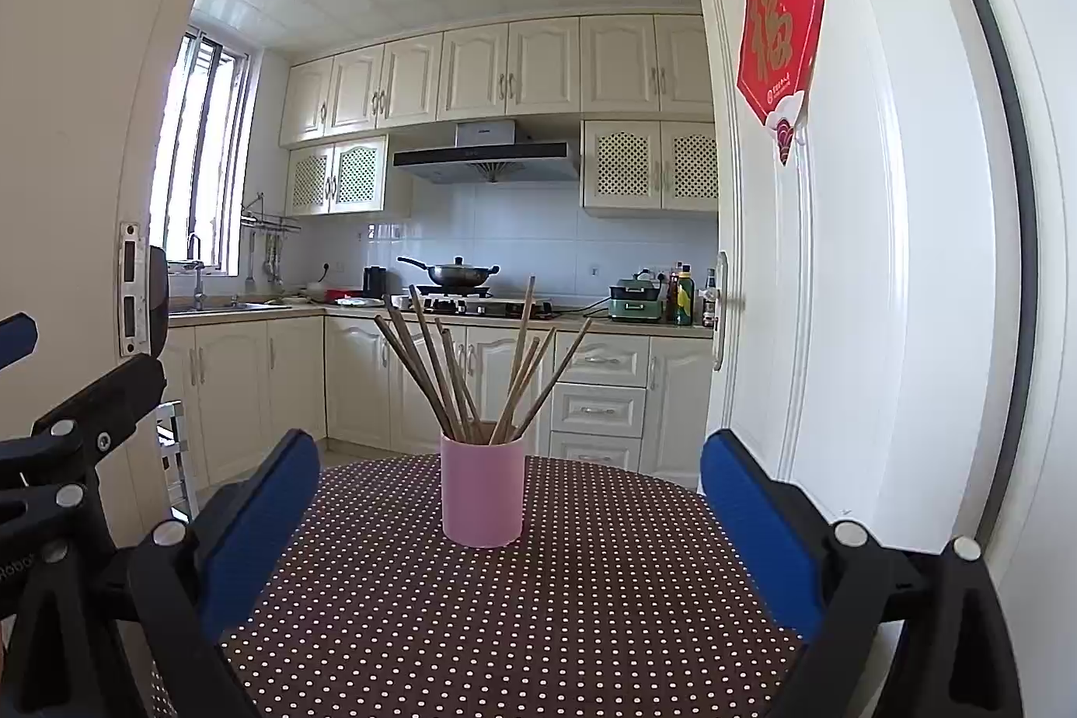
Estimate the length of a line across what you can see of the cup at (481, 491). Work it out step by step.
Physical size ≈ 7.4 cm
Edges: (441, 491), (524, 491)
Size in the image = 524 - 441 = 83 px
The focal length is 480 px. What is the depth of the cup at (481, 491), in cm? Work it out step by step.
Depth = focal length × physical size / size in the image = 480 × 7.4 / 83 = 42.8 cm
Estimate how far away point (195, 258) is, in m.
2.02
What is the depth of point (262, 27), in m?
2.06
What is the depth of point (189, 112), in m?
1.95
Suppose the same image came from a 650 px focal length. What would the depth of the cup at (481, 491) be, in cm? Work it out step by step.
Depth = focal length × physical size / size in the image = 650 × 7.4 / 83 = 58.0 cm
